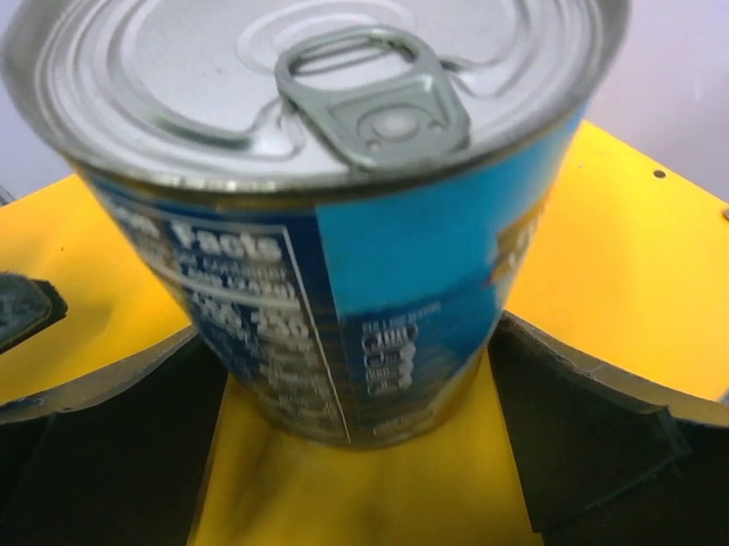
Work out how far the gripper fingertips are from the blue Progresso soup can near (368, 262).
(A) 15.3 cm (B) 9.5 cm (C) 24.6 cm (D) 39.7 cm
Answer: B
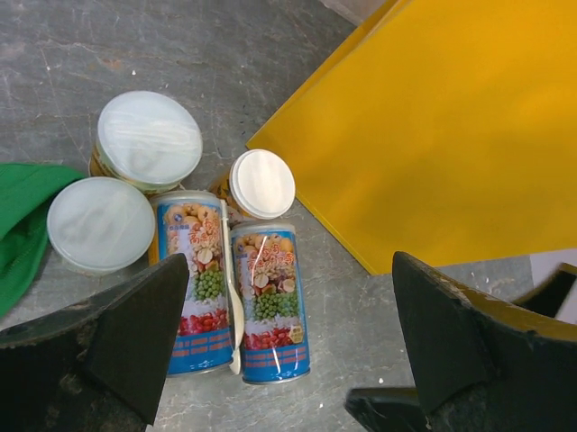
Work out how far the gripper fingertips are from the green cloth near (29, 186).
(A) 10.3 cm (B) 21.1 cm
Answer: B
